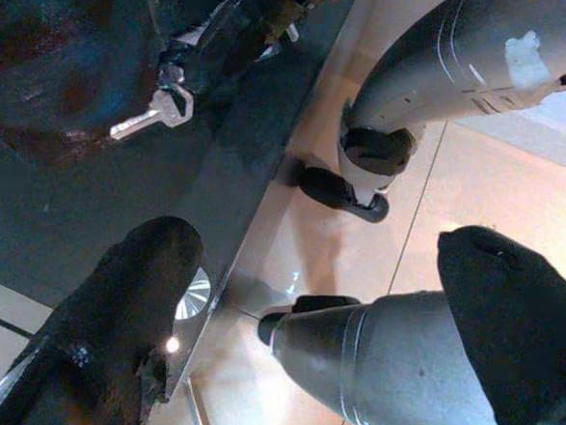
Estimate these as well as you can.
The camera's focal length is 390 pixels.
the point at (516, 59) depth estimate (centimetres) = 24.1
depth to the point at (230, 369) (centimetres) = 71.0
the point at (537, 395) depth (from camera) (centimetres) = 6.4
